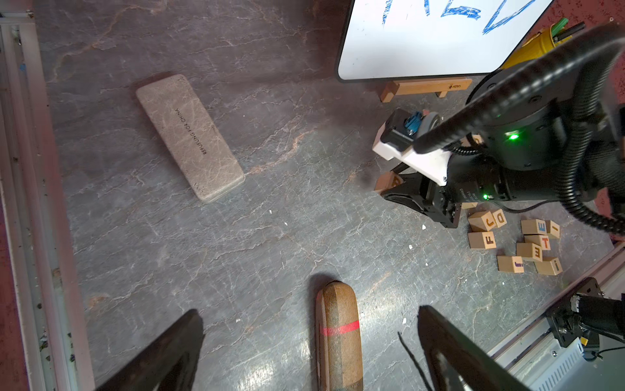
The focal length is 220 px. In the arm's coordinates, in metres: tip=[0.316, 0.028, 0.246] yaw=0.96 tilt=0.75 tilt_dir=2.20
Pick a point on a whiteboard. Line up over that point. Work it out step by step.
Whiteboard: at (404, 38)
Spot straight below the gripper: (263, 270)
Gap right in the picture ≈ 0.192 m
Gap up in the picture ≈ 0.324 m
Picture right, in the arm's axes = (cos(yaw), sin(yaw)) = (cos(0.96), sin(0.96)) = (0.574, 0.819)
Picture up, in the arm's axes = (-sin(yaw), cos(yaw)) = (-0.819, 0.574)
Move = gap right × picture right + gap up × picture up = 0.192 × (0.574, 0.819) + 0.324 × (-0.819, 0.574) = (-0.155, 0.343) m
Goal = tip + move = (0.316, 0.028) + (-0.155, 0.343) = (0.161, 0.371) m
Distance to move = √((-0.155)² + 0.343²) = 0.376 m
Lined up before the move (within 0.02 m)? 0.376 ≥ 0.02, so no
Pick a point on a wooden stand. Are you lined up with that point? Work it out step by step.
Wooden stand: at (398, 87)
Spot straight below the gripper: (263, 270)
Gap right in the picture ≈ 0.217 m
Gap up in the picture ≈ 0.287 m
Picture right, in the arm's axes = (cos(yaw), sin(yaw)) = (cos(0.96), sin(0.96)) = (0.574, 0.819)
Picture up, in the arm's axes = (-sin(yaw), cos(yaw)) = (-0.819, 0.574)
Move = gap right × picture right + gap up × picture up = 0.217 × (0.574, 0.819) + 0.287 × (-0.819, 0.574) = (-0.110, 0.342) m
Goal = tip + move = (0.316, 0.028) + (-0.110, 0.342) = (0.206, 0.370) m
Distance to move = √((-0.110)² + 0.342²) = 0.359 m
Lined up (within 0.02 m)? 0.359 ≥ 0.02, so no
